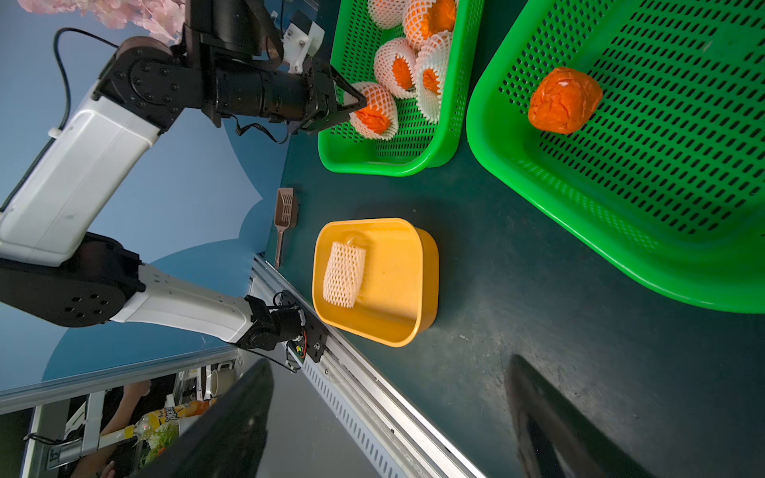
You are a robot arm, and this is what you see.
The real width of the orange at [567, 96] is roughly 0.057 m.
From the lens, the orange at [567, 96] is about 0.257 m away.
